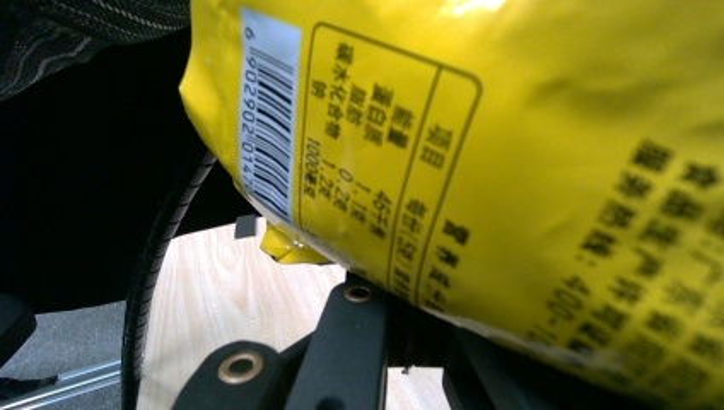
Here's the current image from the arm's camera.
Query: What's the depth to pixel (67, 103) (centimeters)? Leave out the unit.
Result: 73.9
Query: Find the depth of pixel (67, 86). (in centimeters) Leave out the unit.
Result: 72.1
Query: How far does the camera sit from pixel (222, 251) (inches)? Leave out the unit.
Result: 14.2
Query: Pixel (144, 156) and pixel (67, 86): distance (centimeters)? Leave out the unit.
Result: 19.7
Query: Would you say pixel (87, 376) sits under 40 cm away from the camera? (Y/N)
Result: N.
